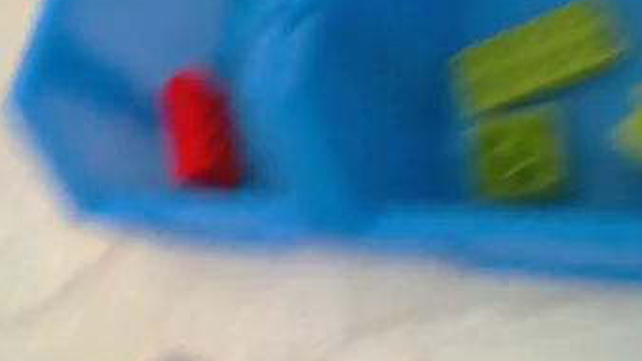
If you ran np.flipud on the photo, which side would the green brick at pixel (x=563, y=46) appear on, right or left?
right
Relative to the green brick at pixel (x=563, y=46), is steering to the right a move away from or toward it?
toward
